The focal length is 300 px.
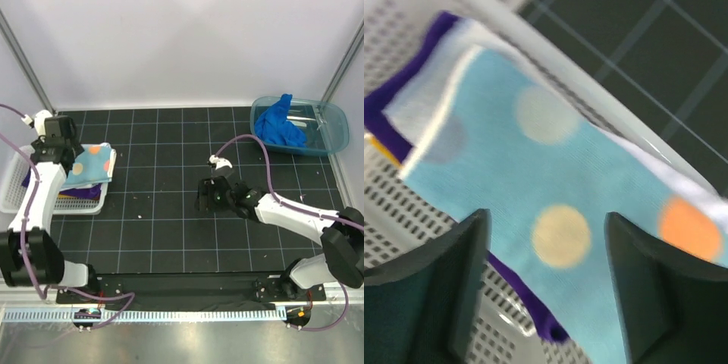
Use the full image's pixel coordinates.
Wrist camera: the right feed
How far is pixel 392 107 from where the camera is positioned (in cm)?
25.4

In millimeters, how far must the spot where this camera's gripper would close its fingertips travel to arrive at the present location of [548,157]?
73

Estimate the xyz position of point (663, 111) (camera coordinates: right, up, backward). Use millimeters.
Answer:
(139, 84, -347)

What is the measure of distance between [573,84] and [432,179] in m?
0.135

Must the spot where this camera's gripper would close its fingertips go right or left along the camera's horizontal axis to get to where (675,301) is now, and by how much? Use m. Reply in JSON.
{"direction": "right", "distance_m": 0.030}

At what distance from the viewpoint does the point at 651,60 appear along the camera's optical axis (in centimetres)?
35.0

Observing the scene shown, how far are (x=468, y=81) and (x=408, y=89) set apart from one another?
6.7 centimetres

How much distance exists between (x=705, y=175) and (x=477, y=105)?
273 millimetres

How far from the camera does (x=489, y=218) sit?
0.226 meters

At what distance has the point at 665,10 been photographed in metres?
0.355

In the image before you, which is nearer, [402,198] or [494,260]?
[494,260]

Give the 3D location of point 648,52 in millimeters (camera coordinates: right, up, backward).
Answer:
(123, 155, -351)

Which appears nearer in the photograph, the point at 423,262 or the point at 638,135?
the point at 423,262

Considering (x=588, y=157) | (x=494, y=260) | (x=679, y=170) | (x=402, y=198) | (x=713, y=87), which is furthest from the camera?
(x=713, y=87)

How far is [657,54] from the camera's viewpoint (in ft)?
1.152

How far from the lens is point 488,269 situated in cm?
31.0

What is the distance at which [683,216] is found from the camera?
0.195 meters

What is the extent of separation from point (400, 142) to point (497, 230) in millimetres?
128

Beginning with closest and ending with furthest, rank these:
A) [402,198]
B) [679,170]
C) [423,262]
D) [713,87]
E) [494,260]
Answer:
1. [423,262]
2. [679,170]
3. [494,260]
4. [402,198]
5. [713,87]

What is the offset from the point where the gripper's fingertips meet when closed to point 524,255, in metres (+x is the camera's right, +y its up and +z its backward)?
(-0.017, -0.035, -0.072)

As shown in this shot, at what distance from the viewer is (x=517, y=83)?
0.209 m

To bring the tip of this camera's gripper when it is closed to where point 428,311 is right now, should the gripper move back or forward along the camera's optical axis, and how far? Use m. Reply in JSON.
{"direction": "back", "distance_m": 0.070}

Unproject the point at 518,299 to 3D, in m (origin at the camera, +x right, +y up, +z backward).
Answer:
(-0.029, -0.123, -0.309)

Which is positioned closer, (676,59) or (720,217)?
(720,217)

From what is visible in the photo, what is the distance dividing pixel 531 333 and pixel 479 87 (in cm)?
24.6

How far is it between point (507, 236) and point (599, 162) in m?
0.087

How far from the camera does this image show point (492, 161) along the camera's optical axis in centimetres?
22.2
